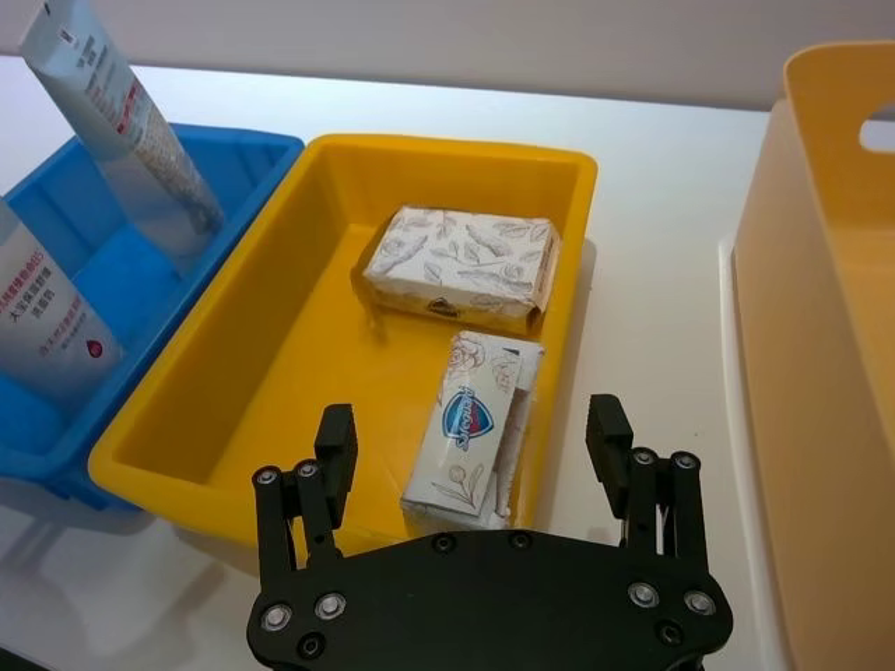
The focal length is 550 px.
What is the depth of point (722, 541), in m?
0.250
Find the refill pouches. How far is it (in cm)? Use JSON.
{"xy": [125, 127], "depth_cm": 27.5}
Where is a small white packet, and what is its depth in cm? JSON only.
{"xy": [473, 427], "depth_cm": 16.6}
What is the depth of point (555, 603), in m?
0.103
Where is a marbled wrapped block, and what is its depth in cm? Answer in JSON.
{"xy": [462, 264], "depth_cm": 30.8}
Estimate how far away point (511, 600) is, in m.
0.104
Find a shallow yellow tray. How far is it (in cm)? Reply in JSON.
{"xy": [448, 148], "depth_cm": 32.3}
